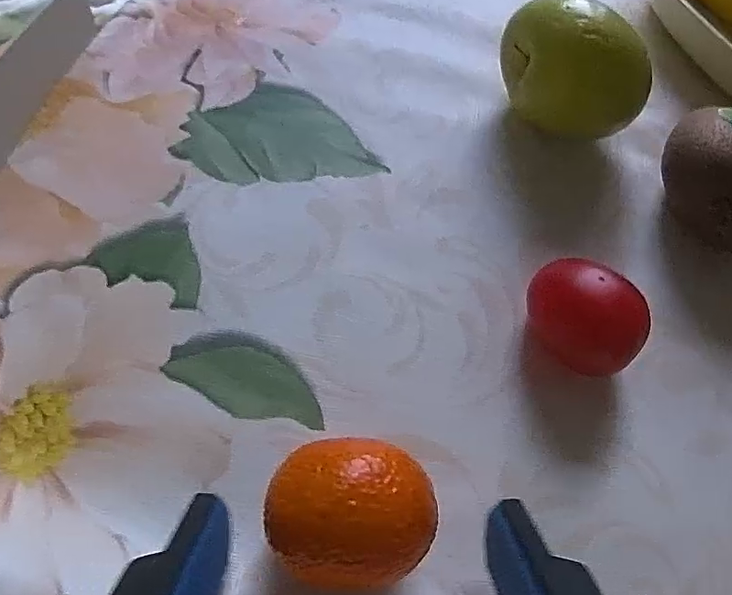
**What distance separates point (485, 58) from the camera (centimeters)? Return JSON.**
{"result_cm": 21.4}

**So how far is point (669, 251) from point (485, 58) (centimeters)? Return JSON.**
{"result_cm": 10.5}

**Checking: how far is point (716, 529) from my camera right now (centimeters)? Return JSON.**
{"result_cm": 13.0}

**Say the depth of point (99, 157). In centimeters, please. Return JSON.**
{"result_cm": 17.2}

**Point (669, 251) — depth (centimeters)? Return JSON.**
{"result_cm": 17.6}

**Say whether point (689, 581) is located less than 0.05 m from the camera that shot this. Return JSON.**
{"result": false}

